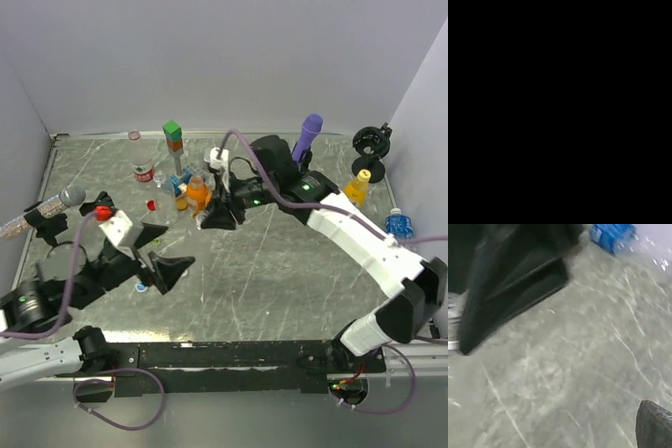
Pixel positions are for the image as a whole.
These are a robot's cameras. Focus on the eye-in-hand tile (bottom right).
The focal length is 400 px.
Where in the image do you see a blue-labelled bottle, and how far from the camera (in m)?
[613, 230], 0.781 m

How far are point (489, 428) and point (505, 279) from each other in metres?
0.331

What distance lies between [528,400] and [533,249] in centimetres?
35.3

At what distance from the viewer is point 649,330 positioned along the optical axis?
2.248ft

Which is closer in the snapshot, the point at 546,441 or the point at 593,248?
the point at 546,441

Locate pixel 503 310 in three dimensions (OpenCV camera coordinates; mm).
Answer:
(-33, -14, 230)

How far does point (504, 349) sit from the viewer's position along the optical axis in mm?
598

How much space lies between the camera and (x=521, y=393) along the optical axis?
552 mm

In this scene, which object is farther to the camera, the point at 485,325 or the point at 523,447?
the point at 523,447

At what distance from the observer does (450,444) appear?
1.581ft

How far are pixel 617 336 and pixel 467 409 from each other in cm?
27.5

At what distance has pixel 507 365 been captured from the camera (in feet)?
1.901

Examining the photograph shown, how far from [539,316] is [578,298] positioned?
0.087 m

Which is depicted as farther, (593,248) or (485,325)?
(593,248)

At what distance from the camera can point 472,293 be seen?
20.8cm

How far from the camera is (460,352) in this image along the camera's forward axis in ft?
0.733

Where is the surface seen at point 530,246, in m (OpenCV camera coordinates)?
(-0.016, -0.048, 0.220)

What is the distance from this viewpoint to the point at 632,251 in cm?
81.0
